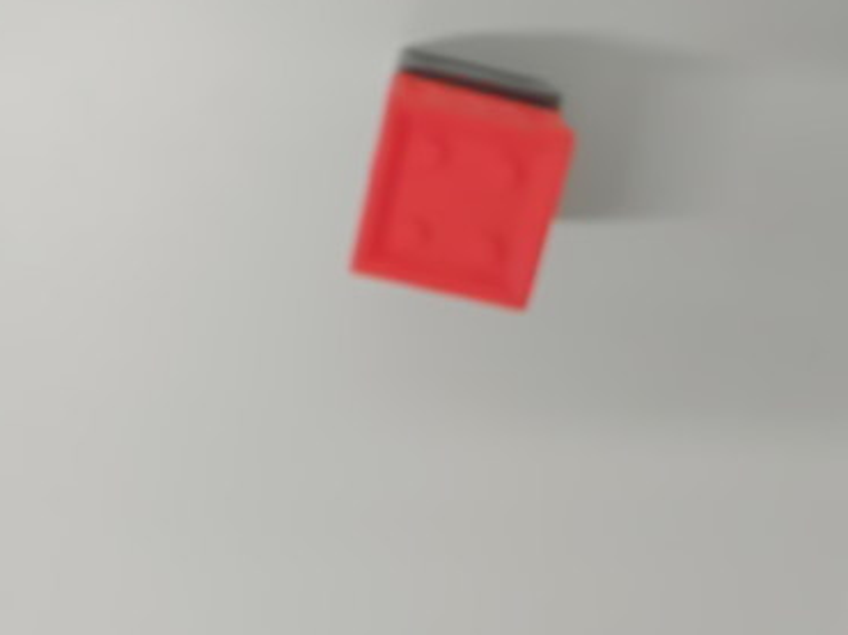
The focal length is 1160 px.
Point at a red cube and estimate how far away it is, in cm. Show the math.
Position in the image: (464, 196)
Edges: (374, 157), (561, 204)
Apparent size = sqrt((561 - 374)**2 + (204 - 157)**2) = 193 px
Physical size ~ 5.5 cm
Depth = focal length * physical size / apparent size = 1160 * 5.5 / 193 = 33.1 cm
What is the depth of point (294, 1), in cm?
41.8
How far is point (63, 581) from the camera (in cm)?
47.7
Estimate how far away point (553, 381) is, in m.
0.459
